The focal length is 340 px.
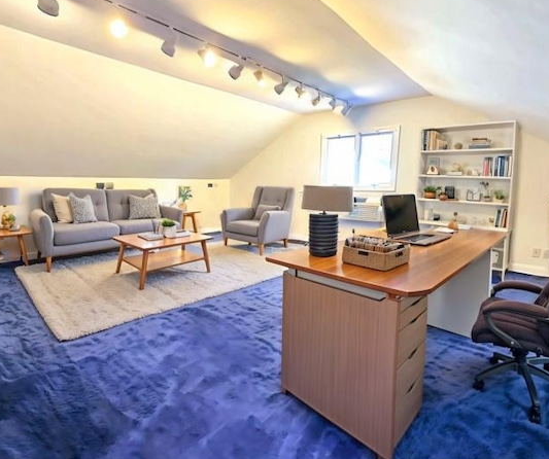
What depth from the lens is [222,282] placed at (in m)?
3.89

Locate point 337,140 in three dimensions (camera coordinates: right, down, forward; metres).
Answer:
(1.13, -1.58, 5.98)

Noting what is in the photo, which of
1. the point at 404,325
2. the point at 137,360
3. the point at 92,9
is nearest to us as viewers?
the point at 404,325

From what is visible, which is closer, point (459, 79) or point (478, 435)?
point (478, 435)

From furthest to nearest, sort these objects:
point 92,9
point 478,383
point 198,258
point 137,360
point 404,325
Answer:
point 198,258
point 92,9
point 137,360
point 478,383
point 404,325

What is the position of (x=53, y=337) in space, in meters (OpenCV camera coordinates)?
(-1.64, 0.80, 2.62)

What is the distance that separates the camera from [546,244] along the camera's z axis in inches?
158

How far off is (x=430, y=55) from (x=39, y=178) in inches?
202

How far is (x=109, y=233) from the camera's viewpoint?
4771 millimetres

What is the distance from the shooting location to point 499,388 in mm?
1909

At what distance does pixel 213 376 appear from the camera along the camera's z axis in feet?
6.97

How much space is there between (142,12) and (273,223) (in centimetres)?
321

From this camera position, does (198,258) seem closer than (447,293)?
No

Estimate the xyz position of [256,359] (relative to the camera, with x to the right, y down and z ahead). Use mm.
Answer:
(-114, 890, 2305)

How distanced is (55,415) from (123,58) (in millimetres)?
3462

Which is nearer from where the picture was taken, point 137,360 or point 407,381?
point 407,381

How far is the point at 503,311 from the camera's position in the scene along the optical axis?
174 centimetres

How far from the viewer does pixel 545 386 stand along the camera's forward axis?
1.92 meters

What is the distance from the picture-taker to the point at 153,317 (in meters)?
2.99

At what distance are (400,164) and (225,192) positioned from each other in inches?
151

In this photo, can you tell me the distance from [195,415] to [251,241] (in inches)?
144

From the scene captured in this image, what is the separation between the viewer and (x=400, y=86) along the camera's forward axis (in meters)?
4.41

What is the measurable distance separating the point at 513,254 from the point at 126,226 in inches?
209
